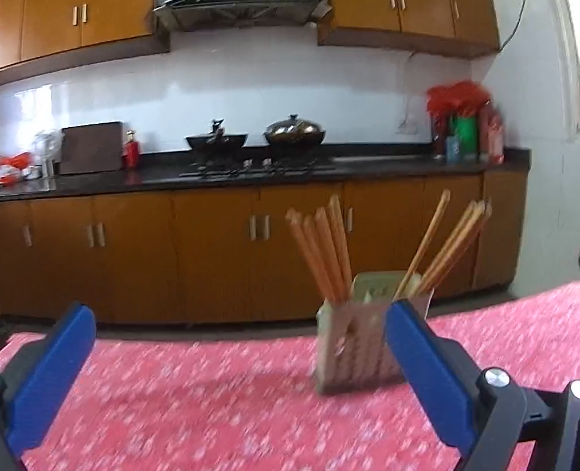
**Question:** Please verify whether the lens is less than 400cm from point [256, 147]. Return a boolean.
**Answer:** True

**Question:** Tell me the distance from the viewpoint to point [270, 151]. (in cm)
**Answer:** Roughly 184.4cm.

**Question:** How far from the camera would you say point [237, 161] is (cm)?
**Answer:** Roughly 172.8cm.

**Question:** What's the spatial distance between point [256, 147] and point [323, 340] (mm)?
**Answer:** Roughly 1628mm.

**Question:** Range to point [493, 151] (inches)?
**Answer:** Roughly 68.2in.

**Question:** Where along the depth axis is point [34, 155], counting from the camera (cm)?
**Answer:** Roughly 172.9cm.

